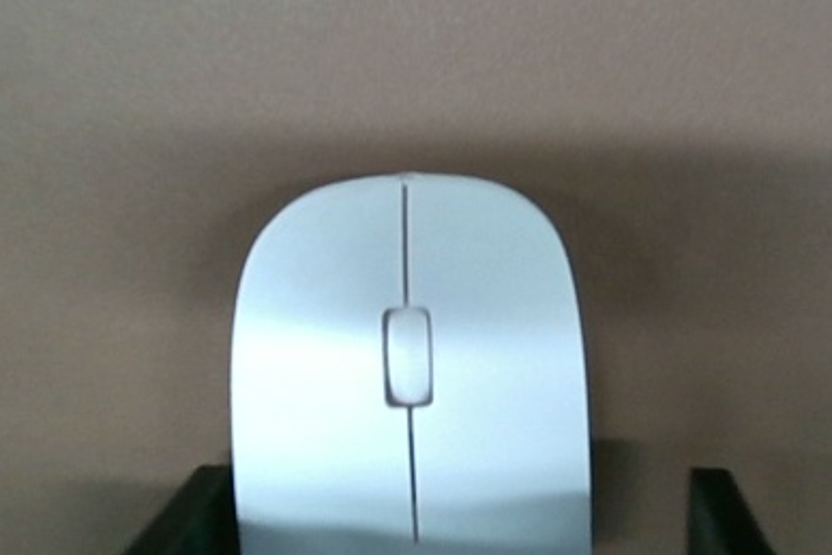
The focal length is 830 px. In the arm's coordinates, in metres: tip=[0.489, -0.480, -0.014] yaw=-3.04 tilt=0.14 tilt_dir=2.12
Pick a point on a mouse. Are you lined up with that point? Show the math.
Mouse: at (410, 442)
Going straight down, the gripper lands at: (464, 494)
Error right in the picture ≈ -0.008 m
Error up in the picture ≈ 0.025 m
Picture right, in the arm's axes = (cos(yaw), sin(yaw)) = (cos(-3.04), sin(-3.04)) = (-0.995, -0.101)
Picture up, in the arm's axes = (-sin(yaw), cos(yaw)) = (0.101, -0.995)
Move = error right * picture right + error up * picture up = -0.008 * (-0.995, -0.101) + 0.025 * (0.101, -0.995) = (0.010, -0.024) m
New position = tip + move = (0.489, -0.480) + (0.010, -0.024) = (0.499, -0.504) m
Length of the move = sqrt(0.010^2 + (-0.024)^2) = 0.026 m
Lined up (within 0.02 m)? 0.026 >= 0.02, so no
